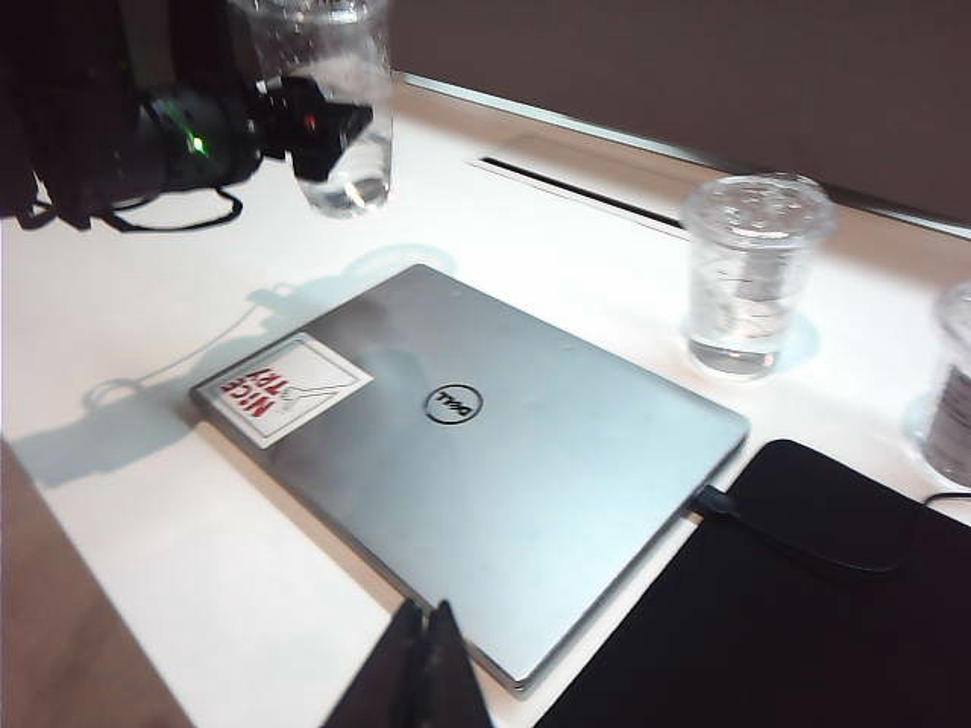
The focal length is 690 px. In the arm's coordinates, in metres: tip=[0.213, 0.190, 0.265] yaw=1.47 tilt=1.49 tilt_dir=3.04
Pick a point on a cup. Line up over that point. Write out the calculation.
Cup: pixel (369, 156)
Going straight down, the gripper lands: below the image
Gap right in the image ≈ -0.089 m
Gap up in the image ≈ 0.415 m
Image right, in the arm's axes = (cos(yaw), sin(yaw)) = (cos(1.47), sin(1.47)) = (0.101, 0.995)
Image up, in the arm's axes = (-sin(yaw), cos(yaw)) = (-0.995, 0.101)
Move = gap right × image right + gap up × image up = -0.089 × (0.101, 0.995) + 0.415 × (-0.995, 0.101) = (-0.422, -0.047) m
Target = tip + move = (0.213, 0.190) + (-0.422, -0.047) = (-0.209, 0.143) m
Length of the move = √((-0.422)² + (-0.047)²) = 0.425 m
Already lined up (within 0.02 m)? 0.425 ≥ 0.02, so no
